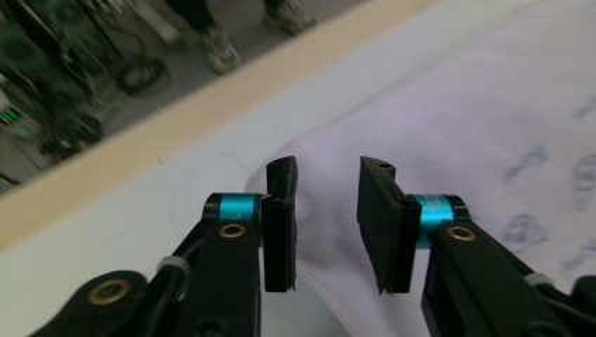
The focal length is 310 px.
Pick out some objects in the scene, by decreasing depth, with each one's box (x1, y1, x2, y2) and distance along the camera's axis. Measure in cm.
1. beige sneaker: [264, 0, 316, 35], 127.8 cm
2. beige sneaker: [201, 24, 240, 73], 125.4 cm
3. white cloth: [274, 0, 596, 337], 25.9 cm

